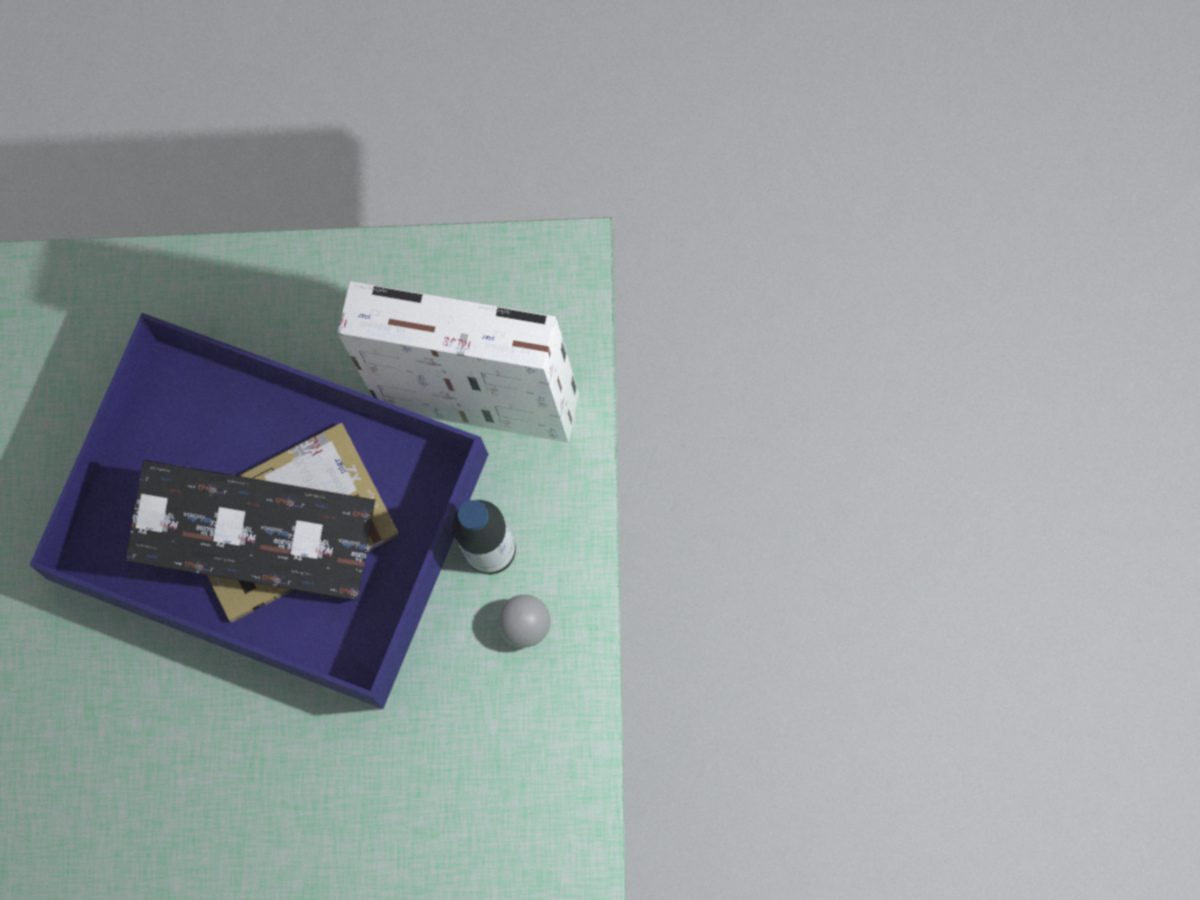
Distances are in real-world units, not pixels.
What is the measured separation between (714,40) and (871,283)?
0.408 meters

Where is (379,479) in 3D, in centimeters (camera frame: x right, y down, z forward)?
(-24.0, 3.2, 323.2)

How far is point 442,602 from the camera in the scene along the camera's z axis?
3.195m

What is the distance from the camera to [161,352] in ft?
10.785

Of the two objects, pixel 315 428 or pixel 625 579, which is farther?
pixel 625 579

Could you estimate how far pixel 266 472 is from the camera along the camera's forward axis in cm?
323.2

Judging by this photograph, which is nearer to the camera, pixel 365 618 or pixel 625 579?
pixel 365 618

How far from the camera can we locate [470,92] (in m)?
4.058

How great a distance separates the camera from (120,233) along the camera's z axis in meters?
4.044

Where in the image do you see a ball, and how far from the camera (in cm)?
[524, 621], 312.6 cm

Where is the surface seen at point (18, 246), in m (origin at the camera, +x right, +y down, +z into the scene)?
(-0.652, -0.228, 3.335)

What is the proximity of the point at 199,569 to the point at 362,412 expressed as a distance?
0.253m

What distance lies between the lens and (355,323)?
297.7 cm

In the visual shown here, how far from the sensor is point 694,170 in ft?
13.141

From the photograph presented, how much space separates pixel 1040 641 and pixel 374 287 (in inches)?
47.79

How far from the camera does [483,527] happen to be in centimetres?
305.9

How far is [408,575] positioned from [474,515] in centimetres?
19.0
